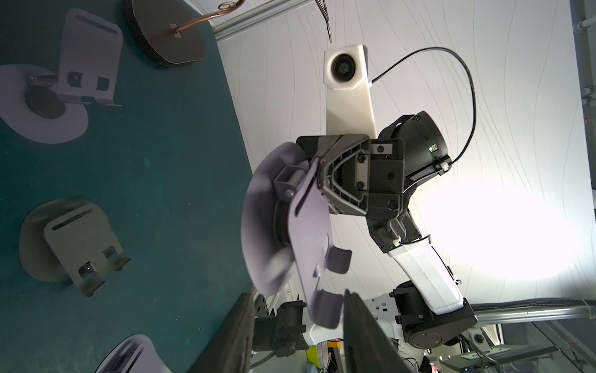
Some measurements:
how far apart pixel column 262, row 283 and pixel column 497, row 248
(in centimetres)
85.1 cm

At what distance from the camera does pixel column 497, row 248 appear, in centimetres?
68.3 cm

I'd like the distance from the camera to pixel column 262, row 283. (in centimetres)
11.7 cm

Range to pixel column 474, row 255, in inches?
27.6 in

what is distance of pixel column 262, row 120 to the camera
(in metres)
0.753 m

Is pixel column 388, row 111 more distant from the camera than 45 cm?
yes

